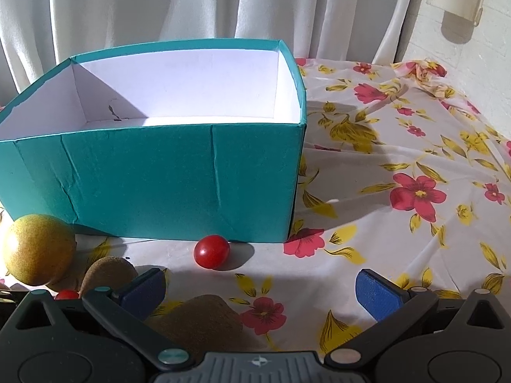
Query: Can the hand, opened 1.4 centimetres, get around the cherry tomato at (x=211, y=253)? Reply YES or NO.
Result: NO
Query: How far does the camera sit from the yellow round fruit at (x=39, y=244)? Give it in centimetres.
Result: 16.8 centimetres
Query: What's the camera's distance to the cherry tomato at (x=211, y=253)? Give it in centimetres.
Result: 20.7 centimetres
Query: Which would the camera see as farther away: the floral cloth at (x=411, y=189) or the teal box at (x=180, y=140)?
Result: the floral cloth
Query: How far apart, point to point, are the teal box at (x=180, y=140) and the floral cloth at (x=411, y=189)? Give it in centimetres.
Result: 24.9 centimetres
